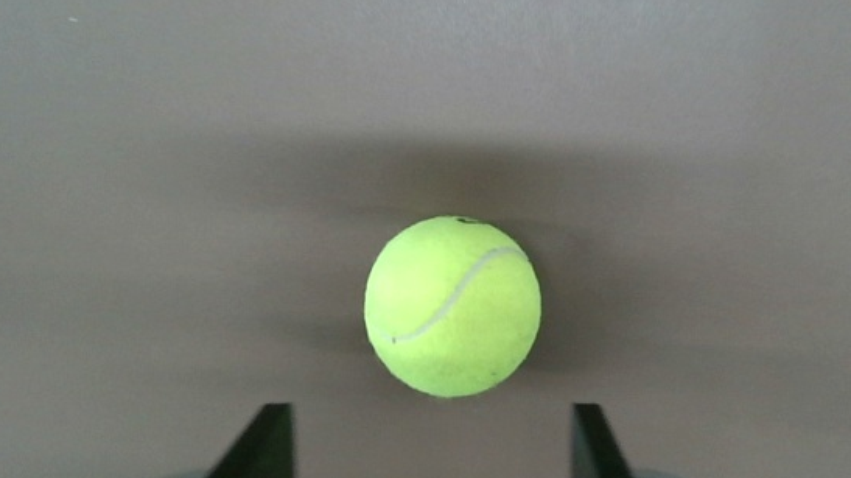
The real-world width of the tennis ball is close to 6.5 centimetres.
